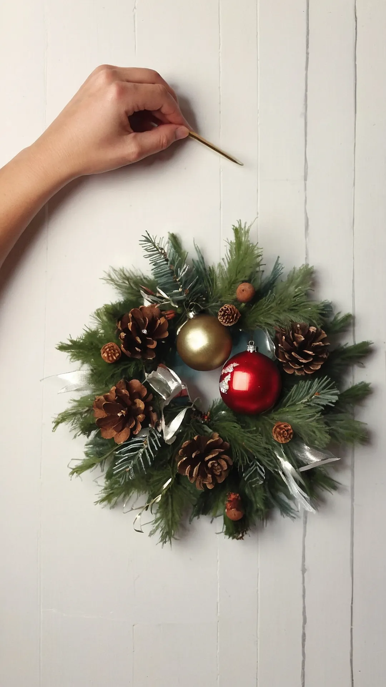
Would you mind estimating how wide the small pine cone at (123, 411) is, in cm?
I'd put it at 6.8 centimetres.

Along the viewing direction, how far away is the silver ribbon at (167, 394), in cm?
It's roughly 67.7 centimetres from the lens.

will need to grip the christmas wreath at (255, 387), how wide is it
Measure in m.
Just about 0.339 metres.

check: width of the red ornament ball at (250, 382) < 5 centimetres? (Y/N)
N.

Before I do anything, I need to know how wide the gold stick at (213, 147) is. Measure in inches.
Best guess: 0.2 inches.

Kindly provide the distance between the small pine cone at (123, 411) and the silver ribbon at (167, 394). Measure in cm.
roughly 5.2 centimetres

